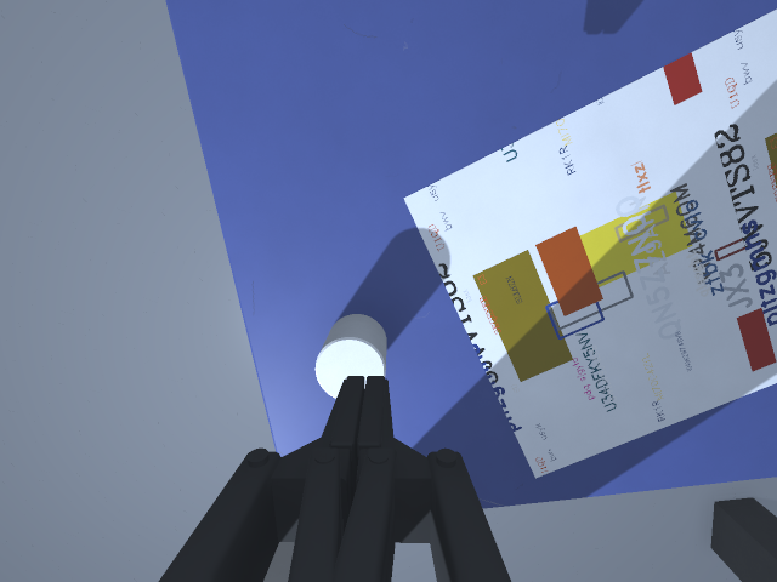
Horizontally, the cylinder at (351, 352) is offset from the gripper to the left.
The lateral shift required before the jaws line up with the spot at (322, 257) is 3.4 cm left.
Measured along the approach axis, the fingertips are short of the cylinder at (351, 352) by 6.6 cm.
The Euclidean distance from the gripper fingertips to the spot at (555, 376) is 16.3 cm.
